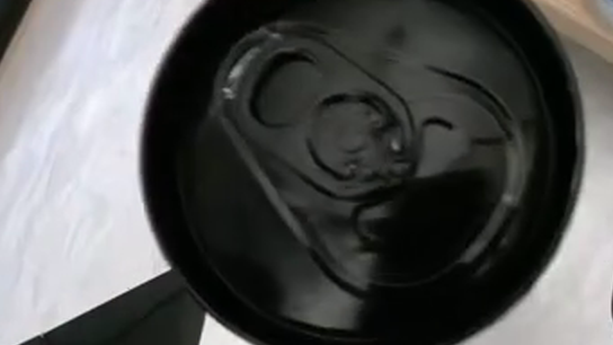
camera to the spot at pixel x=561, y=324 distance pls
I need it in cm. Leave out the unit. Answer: 20.3
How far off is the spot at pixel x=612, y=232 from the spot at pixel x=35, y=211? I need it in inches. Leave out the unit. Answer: 9.3
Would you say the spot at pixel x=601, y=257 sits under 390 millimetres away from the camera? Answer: yes
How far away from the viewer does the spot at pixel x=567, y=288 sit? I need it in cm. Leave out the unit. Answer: 20.5
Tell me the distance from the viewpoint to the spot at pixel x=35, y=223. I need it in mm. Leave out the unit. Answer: 260
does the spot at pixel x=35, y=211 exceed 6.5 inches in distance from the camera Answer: yes
